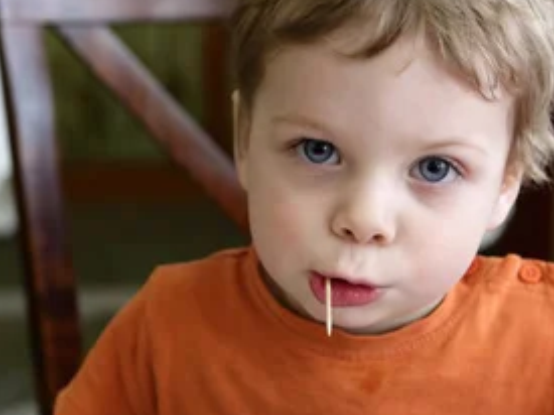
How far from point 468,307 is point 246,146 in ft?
0.59

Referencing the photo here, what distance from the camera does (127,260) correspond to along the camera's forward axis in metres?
3.39

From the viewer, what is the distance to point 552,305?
0.80 m

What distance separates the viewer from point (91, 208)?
3.90 m

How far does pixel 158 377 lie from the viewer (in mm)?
822

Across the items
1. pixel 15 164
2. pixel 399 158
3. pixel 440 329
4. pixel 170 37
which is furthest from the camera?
pixel 170 37

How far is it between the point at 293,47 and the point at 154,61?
323 centimetres

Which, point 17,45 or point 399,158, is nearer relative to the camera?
point 399,158

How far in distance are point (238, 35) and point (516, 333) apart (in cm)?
26

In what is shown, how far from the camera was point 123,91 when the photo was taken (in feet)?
3.43

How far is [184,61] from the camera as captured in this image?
12.7 ft

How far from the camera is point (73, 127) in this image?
12.8 feet

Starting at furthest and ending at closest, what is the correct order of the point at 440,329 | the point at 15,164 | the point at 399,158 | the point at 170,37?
the point at 170,37 → the point at 15,164 → the point at 440,329 → the point at 399,158

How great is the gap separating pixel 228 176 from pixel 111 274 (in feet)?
7.33

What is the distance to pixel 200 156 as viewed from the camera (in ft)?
3.50

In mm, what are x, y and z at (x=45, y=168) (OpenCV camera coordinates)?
(-188, -32, 981)

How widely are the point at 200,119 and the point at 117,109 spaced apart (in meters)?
0.28

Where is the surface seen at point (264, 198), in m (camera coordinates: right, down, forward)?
(-0.01, -0.01, 0.70)

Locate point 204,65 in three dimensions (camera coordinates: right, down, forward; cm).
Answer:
(-23, -45, 388)

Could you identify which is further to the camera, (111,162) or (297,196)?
(111,162)

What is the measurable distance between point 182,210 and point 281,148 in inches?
126

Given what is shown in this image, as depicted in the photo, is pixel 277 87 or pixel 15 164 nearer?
pixel 277 87

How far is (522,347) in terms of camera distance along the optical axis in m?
0.79
